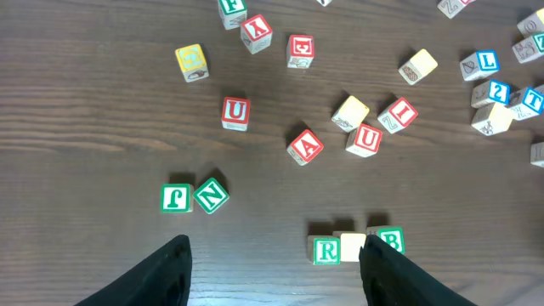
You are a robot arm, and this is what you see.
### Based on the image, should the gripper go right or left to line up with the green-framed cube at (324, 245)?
right

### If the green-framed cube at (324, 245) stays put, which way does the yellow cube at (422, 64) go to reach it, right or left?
left

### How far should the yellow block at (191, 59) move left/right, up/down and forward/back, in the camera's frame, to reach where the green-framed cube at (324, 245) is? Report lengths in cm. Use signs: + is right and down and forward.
[15.3, 21.2, -2.1]

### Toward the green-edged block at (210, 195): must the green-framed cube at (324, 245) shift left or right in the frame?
left

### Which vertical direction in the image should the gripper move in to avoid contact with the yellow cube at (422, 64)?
down

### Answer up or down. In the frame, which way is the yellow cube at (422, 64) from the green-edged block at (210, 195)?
up

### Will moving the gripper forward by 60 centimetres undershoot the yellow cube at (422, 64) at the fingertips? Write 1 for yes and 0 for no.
0

